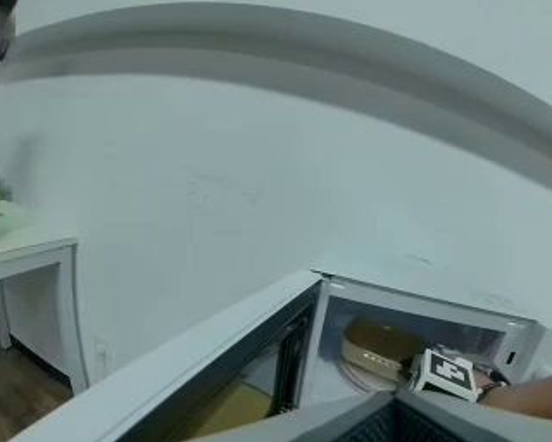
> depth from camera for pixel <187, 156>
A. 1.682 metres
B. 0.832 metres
B
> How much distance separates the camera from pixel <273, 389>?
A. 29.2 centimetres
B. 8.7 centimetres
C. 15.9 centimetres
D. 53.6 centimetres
A
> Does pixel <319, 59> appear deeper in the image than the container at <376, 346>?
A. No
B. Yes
B
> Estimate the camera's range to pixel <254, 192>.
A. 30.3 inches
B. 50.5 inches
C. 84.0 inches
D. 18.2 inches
A
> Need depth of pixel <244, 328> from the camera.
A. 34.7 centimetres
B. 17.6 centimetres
B
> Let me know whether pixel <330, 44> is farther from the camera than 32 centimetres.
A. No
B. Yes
B
